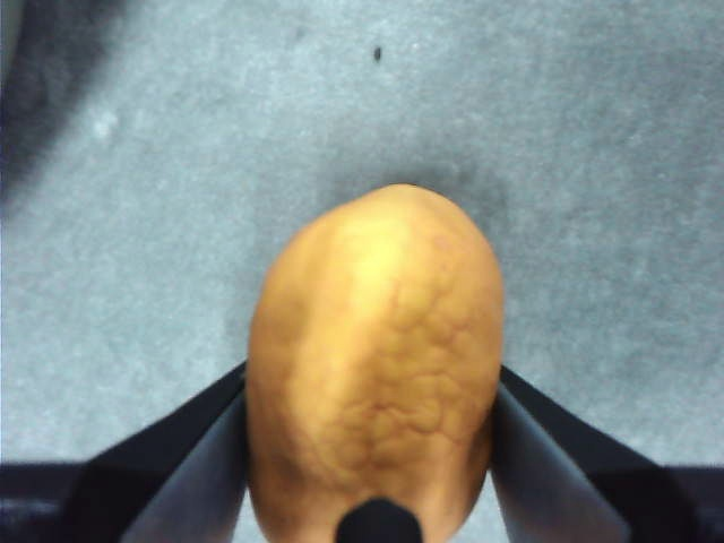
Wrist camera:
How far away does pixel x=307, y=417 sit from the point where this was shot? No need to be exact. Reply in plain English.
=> Along the camera's viewing axis, pixel x=307, y=417 is 8 centimetres out.
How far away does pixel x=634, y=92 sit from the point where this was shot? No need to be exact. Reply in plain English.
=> Along the camera's viewing axis, pixel x=634, y=92 is 15 centimetres out.
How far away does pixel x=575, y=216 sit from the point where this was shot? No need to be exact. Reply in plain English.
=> Along the camera's viewing axis, pixel x=575, y=216 is 15 centimetres out.
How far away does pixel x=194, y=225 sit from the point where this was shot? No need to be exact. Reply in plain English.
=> Along the camera's viewing axis, pixel x=194, y=225 is 16 centimetres out.
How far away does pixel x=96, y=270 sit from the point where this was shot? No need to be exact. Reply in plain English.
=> Along the camera's viewing axis, pixel x=96, y=270 is 16 centimetres out.
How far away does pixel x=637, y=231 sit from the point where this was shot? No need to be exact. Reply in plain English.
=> Along the camera's viewing axis, pixel x=637, y=231 is 15 centimetres out.
